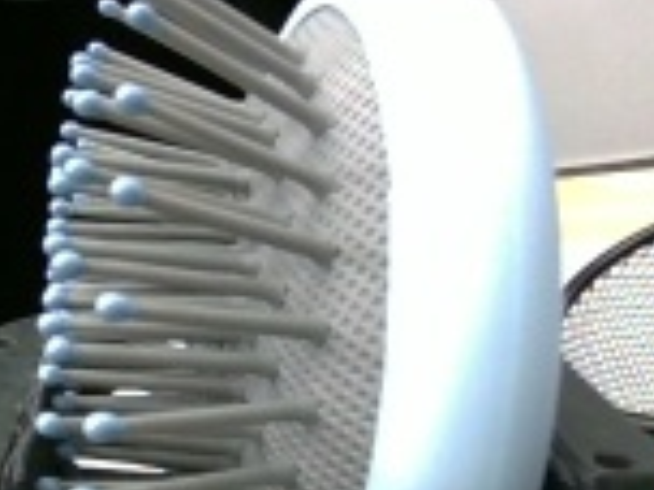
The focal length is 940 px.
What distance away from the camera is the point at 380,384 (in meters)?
0.075

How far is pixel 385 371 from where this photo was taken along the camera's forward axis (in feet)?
0.247

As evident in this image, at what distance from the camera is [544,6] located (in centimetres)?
158.3

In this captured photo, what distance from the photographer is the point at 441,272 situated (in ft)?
0.248

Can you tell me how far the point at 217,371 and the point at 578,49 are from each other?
158.9 centimetres

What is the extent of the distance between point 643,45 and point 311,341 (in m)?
1.555

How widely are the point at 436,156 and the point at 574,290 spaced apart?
0.201 metres

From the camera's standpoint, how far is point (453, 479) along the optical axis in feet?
0.239

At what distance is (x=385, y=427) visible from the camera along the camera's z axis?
0.074m

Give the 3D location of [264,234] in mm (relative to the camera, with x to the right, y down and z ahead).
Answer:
(-6, -1, 85)

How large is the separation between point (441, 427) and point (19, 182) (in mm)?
1444

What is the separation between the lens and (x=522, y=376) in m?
0.074

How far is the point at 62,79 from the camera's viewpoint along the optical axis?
1.477 meters

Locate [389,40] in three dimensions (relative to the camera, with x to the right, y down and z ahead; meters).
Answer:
(0.005, -0.018, 0.085)

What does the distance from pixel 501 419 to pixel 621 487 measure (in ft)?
0.045

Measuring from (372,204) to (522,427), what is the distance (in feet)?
0.072

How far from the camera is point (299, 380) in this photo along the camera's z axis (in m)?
0.081

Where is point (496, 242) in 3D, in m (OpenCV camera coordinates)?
(0.013, 0.000, 0.075)
